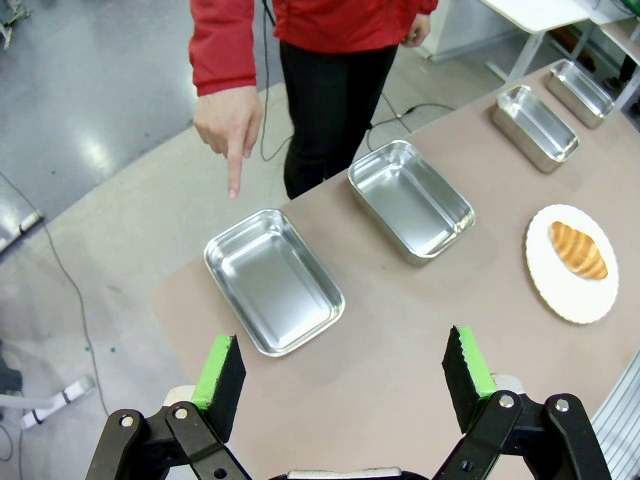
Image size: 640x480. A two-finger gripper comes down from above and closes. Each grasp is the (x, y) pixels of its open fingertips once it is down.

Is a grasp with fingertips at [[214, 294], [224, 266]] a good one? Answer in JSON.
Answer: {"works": false, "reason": "off_balance"}

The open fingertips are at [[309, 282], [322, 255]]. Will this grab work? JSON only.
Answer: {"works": false, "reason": "off_balance"}

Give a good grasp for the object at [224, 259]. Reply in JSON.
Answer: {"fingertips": [[289, 260], [319, 244]]}

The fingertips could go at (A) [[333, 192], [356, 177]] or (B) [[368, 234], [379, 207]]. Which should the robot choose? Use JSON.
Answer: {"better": "B", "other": "slips"}

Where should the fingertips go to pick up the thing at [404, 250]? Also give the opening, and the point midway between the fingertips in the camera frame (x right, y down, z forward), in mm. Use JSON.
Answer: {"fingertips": [[375, 242], [397, 226]], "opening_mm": 43, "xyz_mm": [98, -16, 528]}

